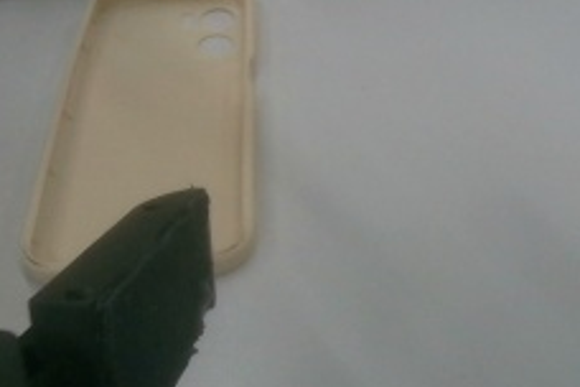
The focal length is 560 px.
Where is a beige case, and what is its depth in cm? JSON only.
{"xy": [148, 118], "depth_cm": 24.2}
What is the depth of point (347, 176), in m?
0.232
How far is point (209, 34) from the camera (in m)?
0.279
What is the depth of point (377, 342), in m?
0.190
